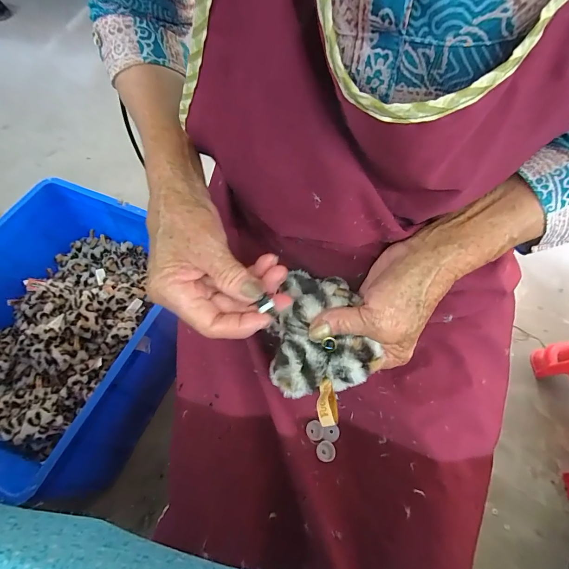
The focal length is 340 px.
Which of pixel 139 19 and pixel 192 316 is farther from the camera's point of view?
pixel 139 19

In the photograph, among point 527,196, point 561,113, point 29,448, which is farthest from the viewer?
point 29,448

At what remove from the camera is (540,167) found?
9.52 inches

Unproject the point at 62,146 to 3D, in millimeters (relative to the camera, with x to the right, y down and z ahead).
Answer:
(-861, -536, 1303)

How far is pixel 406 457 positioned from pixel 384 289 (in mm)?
146

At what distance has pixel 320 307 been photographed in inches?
10.34

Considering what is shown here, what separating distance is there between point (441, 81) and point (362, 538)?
0.311m

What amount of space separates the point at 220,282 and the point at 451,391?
21.4 cm

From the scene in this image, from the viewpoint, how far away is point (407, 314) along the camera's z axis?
23.0 cm

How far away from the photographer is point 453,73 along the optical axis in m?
0.164

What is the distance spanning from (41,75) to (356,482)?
1.955 metres

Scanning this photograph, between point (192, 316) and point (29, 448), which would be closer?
point (192, 316)

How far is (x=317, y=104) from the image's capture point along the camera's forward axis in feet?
0.567

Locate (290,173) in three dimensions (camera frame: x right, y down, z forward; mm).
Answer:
(4, -69, 210)

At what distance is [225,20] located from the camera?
171 mm

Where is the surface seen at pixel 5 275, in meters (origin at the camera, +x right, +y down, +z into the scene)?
(-0.686, -0.021, 0.823)

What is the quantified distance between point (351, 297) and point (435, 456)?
142mm

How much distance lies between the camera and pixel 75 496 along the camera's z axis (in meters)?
0.609

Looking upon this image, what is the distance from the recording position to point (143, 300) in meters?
0.833

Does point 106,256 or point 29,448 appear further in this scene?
point 106,256

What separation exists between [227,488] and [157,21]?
39.2 centimetres

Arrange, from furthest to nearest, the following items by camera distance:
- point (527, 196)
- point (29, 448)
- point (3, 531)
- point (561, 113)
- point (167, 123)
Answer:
point (29, 448), point (167, 123), point (527, 196), point (561, 113), point (3, 531)

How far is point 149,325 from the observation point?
0.665 meters
